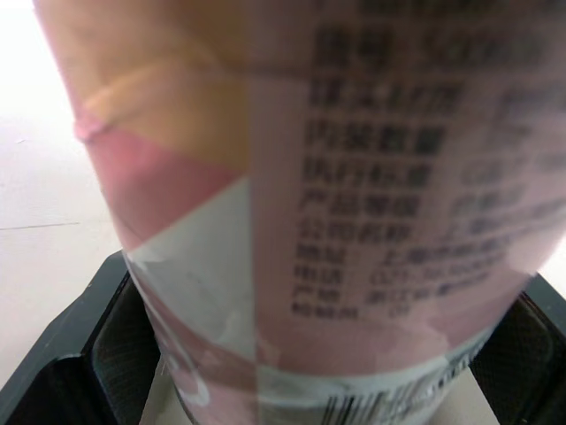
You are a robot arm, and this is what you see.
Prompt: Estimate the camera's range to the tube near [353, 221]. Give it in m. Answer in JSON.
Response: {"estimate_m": 0.043}

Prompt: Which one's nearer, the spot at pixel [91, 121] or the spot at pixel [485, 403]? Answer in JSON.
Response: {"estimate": "spot at pixel [91, 121]"}

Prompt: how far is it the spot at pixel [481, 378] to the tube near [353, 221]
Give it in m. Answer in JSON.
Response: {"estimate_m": 0.056}

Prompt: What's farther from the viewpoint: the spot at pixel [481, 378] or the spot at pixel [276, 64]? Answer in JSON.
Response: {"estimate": "spot at pixel [481, 378]"}

